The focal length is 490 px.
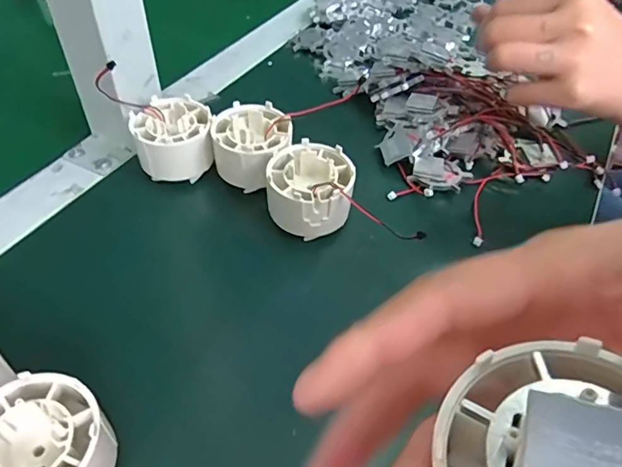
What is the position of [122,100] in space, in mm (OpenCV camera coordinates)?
(-124, -88, 324)

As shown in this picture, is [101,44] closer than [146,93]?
Yes

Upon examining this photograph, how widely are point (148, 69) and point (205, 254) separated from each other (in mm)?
137

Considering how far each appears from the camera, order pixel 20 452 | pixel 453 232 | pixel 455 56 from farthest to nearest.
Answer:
pixel 455 56 > pixel 453 232 > pixel 20 452

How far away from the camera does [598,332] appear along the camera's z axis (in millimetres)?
122

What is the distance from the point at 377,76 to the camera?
386 mm

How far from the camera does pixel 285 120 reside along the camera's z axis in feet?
1.052

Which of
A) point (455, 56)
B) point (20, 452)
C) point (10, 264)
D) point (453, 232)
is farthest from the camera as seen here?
point (455, 56)

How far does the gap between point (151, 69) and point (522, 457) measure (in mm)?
328

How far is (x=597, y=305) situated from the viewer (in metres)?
0.122

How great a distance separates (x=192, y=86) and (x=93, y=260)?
0.622 feet

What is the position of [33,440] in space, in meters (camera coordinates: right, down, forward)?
(-0.110, 0.082, 0.195)

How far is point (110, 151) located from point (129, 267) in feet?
0.331

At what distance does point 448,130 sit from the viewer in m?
0.351

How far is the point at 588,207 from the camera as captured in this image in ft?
1.118

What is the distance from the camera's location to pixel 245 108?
1.080 ft

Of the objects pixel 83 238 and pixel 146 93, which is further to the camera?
pixel 146 93

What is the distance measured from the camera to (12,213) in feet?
1.022

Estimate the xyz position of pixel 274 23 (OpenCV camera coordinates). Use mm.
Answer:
(-37, -216, 506)

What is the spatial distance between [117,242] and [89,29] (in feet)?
0.419

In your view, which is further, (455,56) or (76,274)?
(455,56)

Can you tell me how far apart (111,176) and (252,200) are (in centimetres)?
9.8

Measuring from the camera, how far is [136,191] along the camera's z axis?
1.072 ft
